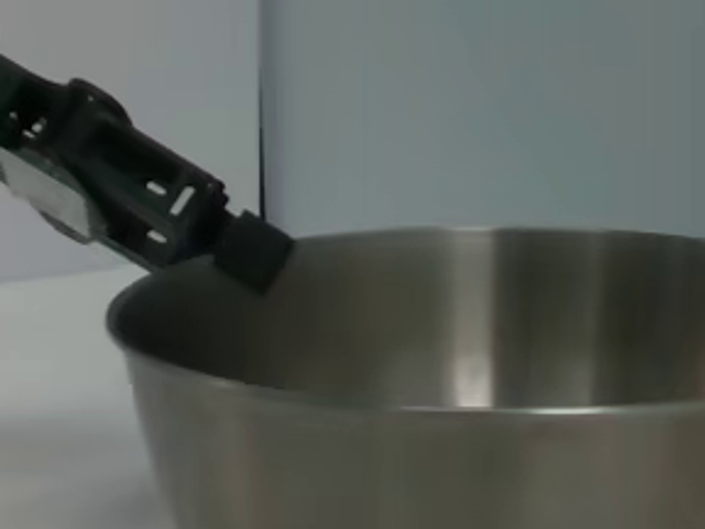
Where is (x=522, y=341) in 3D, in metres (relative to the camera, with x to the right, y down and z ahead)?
(0.060, 0.027, 0.518)

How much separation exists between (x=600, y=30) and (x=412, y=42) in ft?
0.502

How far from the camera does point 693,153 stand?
0.682m

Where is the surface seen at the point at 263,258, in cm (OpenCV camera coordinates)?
(-2.9, -0.2, 48.8)

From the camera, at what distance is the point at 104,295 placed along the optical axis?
2.820 feet

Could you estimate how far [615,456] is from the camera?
32.9cm

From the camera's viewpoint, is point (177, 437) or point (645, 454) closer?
point (645, 454)

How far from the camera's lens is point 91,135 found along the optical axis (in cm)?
48.0

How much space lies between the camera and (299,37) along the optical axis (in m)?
0.937

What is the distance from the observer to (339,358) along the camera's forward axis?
20.18 inches

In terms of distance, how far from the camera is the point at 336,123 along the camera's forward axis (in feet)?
3.009

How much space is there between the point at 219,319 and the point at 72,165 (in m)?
0.067

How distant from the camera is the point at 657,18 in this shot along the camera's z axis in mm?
688

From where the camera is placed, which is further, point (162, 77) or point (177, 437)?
point (162, 77)

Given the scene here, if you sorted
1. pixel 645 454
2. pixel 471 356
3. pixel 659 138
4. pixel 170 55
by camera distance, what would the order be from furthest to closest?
pixel 170 55, pixel 659 138, pixel 471 356, pixel 645 454

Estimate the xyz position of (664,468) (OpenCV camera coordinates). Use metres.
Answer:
(0.070, 0.046, 0.333)

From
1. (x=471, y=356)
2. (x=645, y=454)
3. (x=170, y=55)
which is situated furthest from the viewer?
(x=170, y=55)

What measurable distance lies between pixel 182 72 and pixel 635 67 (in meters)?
0.329

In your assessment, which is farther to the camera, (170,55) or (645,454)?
(170,55)

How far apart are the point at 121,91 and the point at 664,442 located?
62.8cm

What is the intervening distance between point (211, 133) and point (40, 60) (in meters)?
0.123

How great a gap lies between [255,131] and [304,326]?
474mm

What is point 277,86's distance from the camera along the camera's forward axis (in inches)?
38.01
